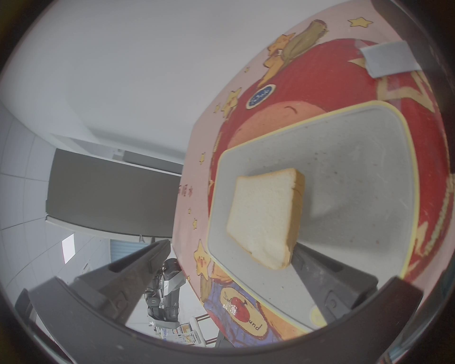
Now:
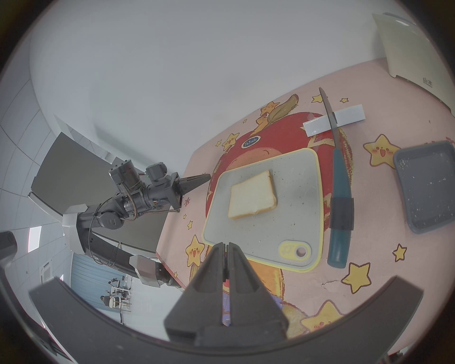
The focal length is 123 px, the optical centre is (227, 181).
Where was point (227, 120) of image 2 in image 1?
[223, 74]
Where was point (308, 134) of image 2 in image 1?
[373, 73]
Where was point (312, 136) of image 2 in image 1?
[381, 78]
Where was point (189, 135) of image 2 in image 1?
[182, 106]
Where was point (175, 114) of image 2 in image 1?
[156, 86]
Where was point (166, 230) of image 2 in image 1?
[177, 222]
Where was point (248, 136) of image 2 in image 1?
[255, 88]
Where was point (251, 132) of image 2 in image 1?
[258, 81]
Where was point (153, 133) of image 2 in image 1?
[144, 115]
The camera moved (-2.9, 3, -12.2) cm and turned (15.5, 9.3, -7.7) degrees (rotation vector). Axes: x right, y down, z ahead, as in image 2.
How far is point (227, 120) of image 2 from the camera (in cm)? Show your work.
Same point in image 1: (223, 74)
Lens distortion: too large to triangulate
Depth ≈ 48.0 cm
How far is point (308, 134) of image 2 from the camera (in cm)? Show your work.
Same point in image 1: (373, 73)
Lens distortion: too large to triangulate
Depth ≈ 19.8 cm
